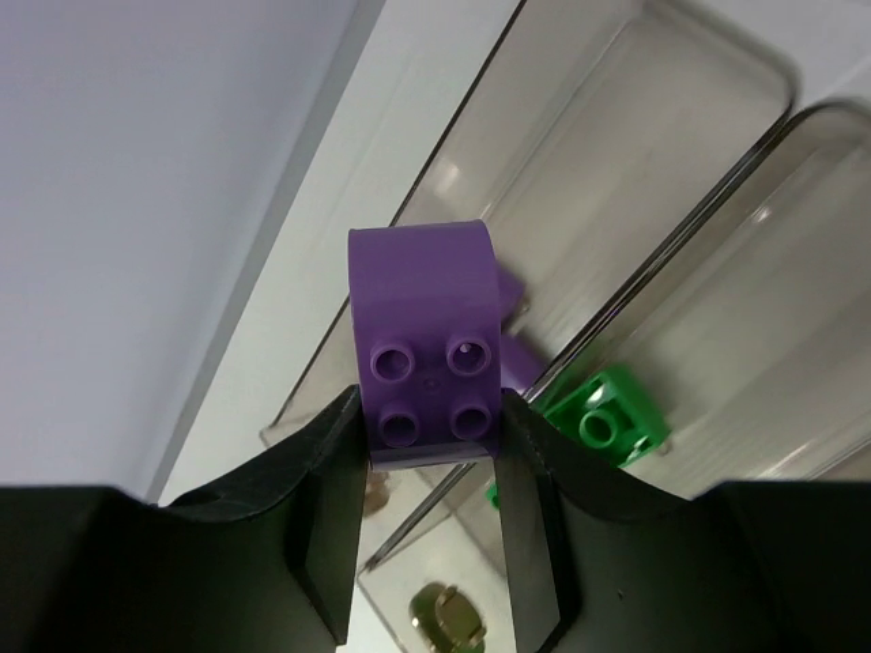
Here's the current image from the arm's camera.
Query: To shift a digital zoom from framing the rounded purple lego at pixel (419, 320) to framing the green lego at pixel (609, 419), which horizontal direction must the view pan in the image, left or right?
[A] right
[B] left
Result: A
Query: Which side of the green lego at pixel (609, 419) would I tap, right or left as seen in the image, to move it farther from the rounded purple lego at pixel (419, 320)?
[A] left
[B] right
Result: A
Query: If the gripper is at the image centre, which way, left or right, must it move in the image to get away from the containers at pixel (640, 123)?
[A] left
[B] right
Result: A
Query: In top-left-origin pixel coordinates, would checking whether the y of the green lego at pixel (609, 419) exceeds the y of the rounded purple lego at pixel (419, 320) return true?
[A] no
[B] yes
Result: B
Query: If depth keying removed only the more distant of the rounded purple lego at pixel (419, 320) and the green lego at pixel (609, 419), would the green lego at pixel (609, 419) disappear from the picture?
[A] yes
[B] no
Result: A
